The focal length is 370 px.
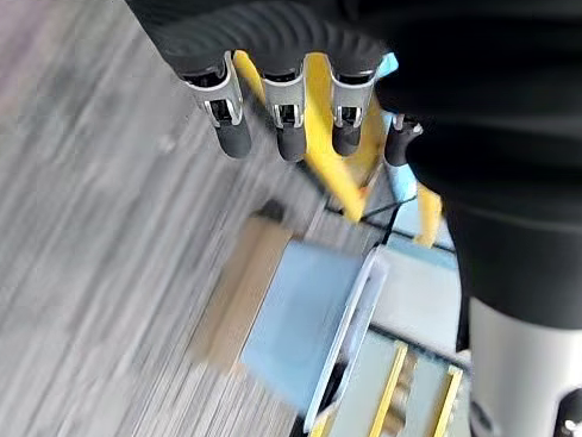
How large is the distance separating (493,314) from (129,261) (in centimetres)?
66.8

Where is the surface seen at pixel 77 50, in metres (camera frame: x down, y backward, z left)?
(-0.207, -0.485, 0.262)

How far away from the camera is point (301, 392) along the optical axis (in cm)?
70.5

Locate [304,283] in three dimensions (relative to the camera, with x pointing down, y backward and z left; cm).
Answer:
(14.1, -79.3, -2.9)

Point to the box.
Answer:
[311,324]

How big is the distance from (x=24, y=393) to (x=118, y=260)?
0.23 meters

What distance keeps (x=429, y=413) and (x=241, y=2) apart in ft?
6.36

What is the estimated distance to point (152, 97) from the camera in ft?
1.95

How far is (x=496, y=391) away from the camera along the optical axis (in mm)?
69

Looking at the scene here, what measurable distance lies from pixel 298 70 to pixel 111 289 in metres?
0.61

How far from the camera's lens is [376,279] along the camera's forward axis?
86.7cm

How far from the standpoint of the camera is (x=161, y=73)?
0.59 meters

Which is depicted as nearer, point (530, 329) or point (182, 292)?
point (530, 329)

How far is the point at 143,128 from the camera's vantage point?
1.961 ft

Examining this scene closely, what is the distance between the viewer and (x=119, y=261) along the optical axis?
2.089 ft

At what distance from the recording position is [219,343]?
2.684 ft

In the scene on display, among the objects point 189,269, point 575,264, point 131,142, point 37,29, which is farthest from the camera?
point 189,269

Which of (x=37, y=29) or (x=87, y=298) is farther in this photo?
(x=87, y=298)
